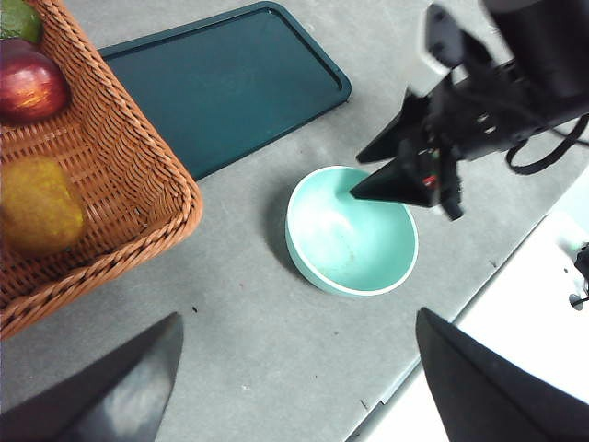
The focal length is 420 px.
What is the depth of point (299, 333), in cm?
35.6
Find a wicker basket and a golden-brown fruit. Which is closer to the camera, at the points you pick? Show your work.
Wicker basket: pixel (140, 195), depth ≈ 33.9 cm
Golden-brown fruit: pixel (41, 211), depth ≈ 27.8 cm
Compare the depths: 27.8 < 33.9
Closer to the camera: golden-brown fruit
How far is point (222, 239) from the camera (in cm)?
37.0
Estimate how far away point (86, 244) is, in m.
0.322
